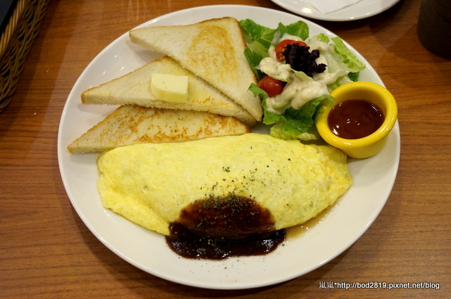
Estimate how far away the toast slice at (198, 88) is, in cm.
45.2
